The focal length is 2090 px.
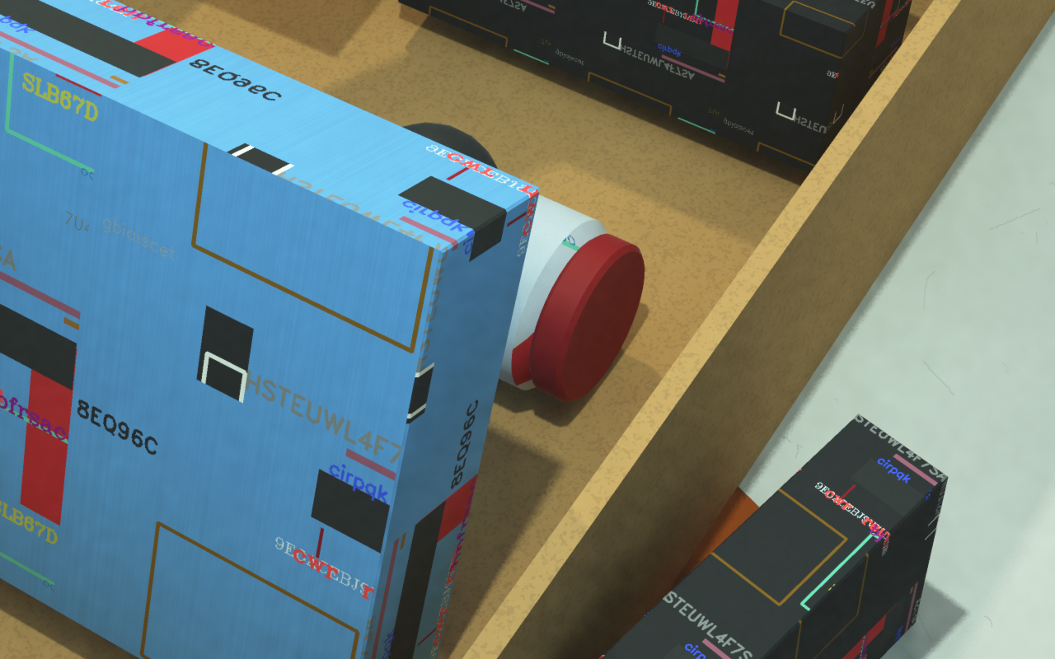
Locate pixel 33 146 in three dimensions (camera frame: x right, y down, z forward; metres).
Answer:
(-0.160, -0.059, 0.676)

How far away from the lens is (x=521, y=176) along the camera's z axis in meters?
0.913

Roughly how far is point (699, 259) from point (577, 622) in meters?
0.232

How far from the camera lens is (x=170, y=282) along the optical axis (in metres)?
0.668

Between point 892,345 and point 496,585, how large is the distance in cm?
19.6

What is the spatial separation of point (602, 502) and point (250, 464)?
11.5 cm

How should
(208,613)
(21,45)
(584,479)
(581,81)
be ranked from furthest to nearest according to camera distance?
(581,81) → (584,479) → (208,613) → (21,45)

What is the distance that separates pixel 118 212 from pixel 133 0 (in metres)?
0.348

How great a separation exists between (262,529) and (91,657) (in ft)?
0.409

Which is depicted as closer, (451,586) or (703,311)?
(451,586)

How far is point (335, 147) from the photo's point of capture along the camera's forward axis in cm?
65.3

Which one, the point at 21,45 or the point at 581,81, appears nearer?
the point at 21,45

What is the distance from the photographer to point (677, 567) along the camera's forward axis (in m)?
0.781

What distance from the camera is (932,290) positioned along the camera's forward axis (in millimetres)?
870

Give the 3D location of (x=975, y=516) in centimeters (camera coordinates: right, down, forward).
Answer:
(17.2, 7.2, 80.1)

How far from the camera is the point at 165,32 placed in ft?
2.298

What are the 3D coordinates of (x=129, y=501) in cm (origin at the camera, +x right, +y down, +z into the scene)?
(-13.6, 5.9, 71.5)

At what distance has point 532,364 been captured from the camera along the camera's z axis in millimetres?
798

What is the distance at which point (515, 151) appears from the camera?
0.923 m

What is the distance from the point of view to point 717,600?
0.670 metres

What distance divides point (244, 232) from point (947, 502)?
1.024 ft

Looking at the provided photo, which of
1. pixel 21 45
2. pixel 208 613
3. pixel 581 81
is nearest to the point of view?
pixel 21 45

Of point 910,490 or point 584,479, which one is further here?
point 584,479
